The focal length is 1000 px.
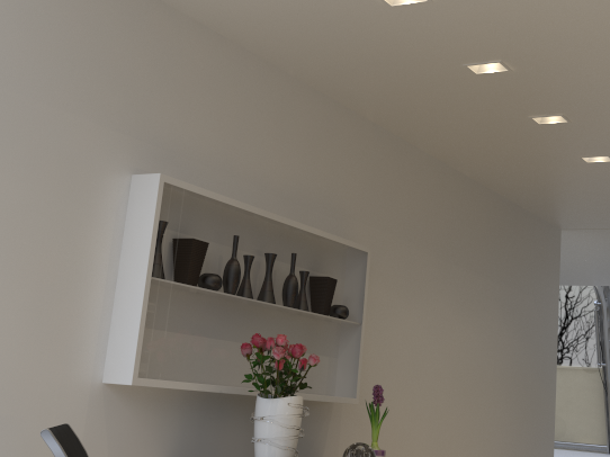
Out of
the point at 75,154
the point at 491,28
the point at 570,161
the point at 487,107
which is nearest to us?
the point at 75,154

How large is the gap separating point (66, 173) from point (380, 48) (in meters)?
1.76

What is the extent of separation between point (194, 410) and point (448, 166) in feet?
10.6

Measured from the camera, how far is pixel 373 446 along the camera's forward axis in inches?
212

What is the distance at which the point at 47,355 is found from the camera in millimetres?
4184

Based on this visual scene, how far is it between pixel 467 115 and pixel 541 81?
817mm

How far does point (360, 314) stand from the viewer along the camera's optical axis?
5.95 metres

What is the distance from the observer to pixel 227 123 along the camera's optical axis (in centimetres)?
518

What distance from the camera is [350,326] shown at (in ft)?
19.2

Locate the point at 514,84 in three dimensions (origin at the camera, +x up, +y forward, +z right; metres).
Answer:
(0.80, 5.45, 1.17)

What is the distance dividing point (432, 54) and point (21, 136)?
2.14 m

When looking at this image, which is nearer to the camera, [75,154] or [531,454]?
[75,154]

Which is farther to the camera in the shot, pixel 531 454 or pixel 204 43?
pixel 531 454

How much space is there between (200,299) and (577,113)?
2589 mm

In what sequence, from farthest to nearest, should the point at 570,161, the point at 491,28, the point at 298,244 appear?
the point at 570,161 → the point at 298,244 → the point at 491,28

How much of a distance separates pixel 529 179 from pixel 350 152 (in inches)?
79.3

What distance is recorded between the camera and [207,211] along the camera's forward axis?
477 centimetres

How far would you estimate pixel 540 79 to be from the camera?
5.31 meters

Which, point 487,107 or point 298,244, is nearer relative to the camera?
point 298,244

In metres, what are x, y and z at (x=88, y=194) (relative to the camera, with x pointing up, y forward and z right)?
(0.15, 4.37, -0.93)

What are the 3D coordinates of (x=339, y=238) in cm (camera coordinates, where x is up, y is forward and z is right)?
(-5, 576, 20)

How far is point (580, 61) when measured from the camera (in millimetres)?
4977

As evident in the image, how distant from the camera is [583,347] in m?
14.5
